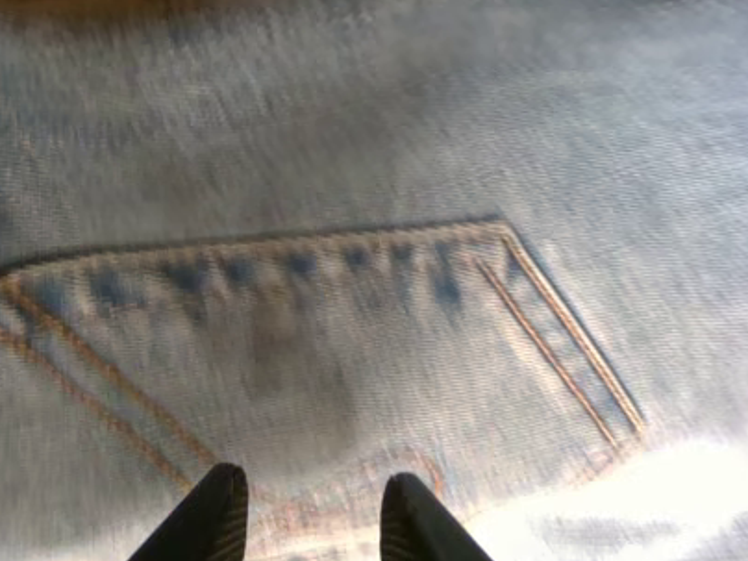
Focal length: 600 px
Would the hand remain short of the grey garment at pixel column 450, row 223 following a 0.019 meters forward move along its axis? Yep.
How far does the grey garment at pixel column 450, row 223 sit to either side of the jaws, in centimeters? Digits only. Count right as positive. +2.5
